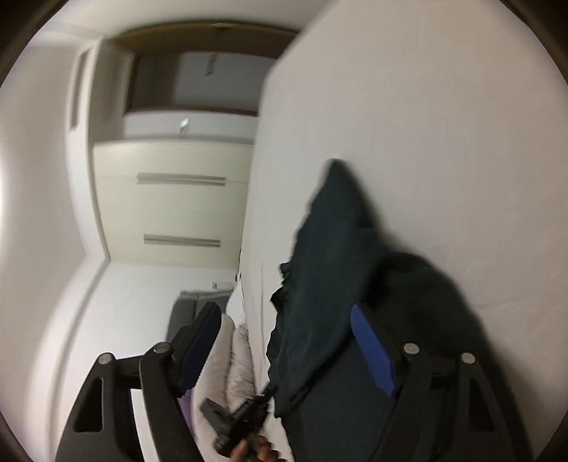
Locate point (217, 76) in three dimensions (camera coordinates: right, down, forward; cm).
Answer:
(-84.9, -220.1, 214.6)

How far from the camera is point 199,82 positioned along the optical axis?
2143 millimetres

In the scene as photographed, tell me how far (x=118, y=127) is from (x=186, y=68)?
1.185 m

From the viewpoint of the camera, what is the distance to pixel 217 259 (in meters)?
2.549

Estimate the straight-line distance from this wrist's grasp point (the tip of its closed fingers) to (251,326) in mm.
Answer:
941

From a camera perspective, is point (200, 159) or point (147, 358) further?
point (200, 159)

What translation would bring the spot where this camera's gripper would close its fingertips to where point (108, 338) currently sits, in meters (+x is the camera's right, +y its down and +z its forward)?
(-1.653, 0.872, 1.298)

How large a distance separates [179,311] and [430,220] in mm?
2187

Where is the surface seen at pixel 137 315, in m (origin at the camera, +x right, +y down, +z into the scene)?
(-1.461, 0.734, 1.771)

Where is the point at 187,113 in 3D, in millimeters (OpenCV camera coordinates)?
(-1043, -1449, 1944)

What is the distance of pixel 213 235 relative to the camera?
7.757 feet

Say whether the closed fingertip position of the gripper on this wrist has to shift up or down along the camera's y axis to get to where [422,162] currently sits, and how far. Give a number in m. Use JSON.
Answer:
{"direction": "up", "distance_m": 0.092}

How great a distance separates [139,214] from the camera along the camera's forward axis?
2039mm

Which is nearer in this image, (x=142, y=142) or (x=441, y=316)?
(x=441, y=316)

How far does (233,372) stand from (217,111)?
7.964 feet

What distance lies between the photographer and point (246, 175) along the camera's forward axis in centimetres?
208.7

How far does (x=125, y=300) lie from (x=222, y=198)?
1566 millimetres

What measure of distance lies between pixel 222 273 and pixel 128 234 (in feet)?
4.193

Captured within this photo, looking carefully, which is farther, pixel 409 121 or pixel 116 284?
pixel 116 284

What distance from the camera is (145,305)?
1.901 meters

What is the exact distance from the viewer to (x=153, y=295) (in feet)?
6.714

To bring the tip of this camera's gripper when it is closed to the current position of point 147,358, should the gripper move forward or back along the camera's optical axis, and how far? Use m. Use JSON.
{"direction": "back", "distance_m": 0.064}

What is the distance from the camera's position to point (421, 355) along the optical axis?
0.215ft

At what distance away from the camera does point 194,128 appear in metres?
2.039

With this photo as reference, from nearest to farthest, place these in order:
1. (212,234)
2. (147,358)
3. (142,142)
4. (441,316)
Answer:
(147,358) → (441,316) → (142,142) → (212,234)

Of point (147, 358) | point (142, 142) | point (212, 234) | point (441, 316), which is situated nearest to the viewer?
point (147, 358)

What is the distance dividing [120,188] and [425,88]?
257.9 cm
